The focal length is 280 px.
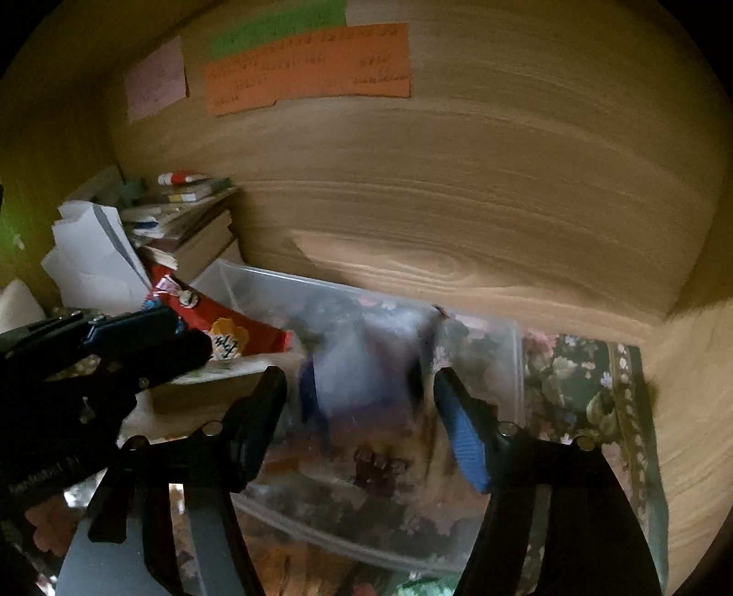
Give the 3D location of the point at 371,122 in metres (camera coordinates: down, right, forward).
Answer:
(-0.140, 0.008, 0.188)

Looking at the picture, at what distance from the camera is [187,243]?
23.7 centimetres

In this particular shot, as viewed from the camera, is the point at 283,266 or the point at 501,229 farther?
the point at 283,266

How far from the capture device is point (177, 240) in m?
0.222

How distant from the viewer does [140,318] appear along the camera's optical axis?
0.289ft

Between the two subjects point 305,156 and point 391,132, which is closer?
point 391,132

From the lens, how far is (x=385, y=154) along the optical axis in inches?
7.97

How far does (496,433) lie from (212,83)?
13.45 inches

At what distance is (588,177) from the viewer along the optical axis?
0.147 meters

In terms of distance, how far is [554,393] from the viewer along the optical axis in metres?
0.195

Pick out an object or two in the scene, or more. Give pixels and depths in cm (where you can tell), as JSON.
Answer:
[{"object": "orange paper sheet", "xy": [312, 69], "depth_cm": 16.7}, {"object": "clear plastic storage bin", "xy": [513, 367]}, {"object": "wooden back panel", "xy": [458, 193], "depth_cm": 20.2}, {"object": "hazy clear bag", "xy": [367, 367]}]

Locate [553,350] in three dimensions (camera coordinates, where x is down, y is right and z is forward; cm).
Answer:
(4.5, 18.5, 22.3)

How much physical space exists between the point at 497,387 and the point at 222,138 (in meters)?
0.323

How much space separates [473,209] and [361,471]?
201 mm

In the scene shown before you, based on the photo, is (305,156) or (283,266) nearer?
(305,156)

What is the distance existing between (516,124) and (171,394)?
0.263m

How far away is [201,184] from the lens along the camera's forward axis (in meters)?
0.252

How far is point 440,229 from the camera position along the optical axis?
230 millimetres
